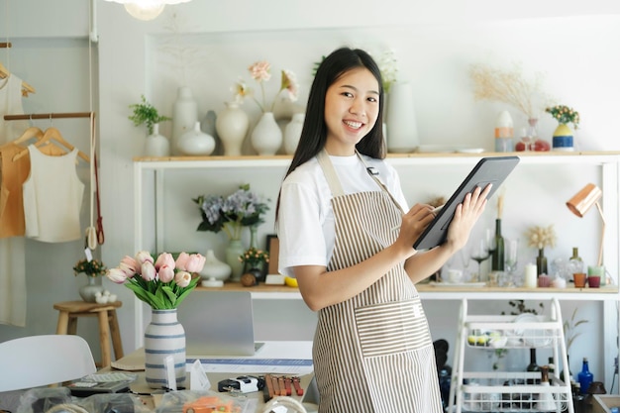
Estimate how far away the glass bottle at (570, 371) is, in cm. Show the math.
Edge pixels: (567, 354), (572, 384)
Physical span ≈ 13.7 cm
Span in pixels = √((572 - 567)² + (384 - 354)²) = 30 px
Focal length ≈ 810 px
Depth = focal length × physical span / span in pixels = 810 × 13.7 / 30 = 369.9 cm
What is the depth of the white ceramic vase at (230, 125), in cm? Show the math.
Edge pixels: (232, 102), (232, 156)
Physical span ≈ 30.5 cm
Span in pixels = 156 - 102 = 54 px
Depth = focal length × physical span / span in pixels = 810 × 30.5 / 54 = 457.5 cm
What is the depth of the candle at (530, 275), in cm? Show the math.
Edge pixels: (531, 262), (531, 288)
Physical span ≈ 13.4 cm
Span in pixels = 288 - 262 = 26 px
Depth = focal length × physical span / span in pixels = 810 × 13.4 / 26 = 417.5 cm
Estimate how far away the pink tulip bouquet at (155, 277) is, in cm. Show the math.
Edge pixels: (106, 276), (199, 279)
Physical span ≈ 27.5 cm
Span in pixels = √((199 - 106)² + (279 - 276)²) = 93 px
Depth = focal length × physical span / span in pixels = 810 × 27.5 / 93 = 239.5 cm
